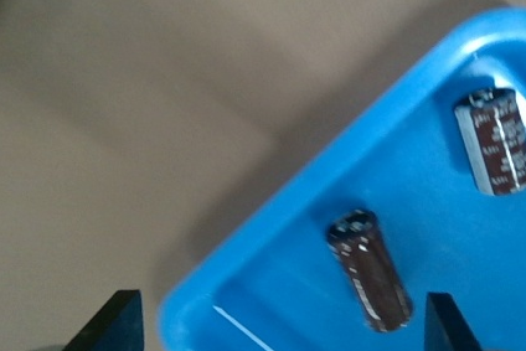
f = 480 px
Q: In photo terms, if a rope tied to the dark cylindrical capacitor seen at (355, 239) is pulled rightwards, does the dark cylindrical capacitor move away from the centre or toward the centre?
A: away from the centre
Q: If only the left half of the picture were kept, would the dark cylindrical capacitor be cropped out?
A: yes
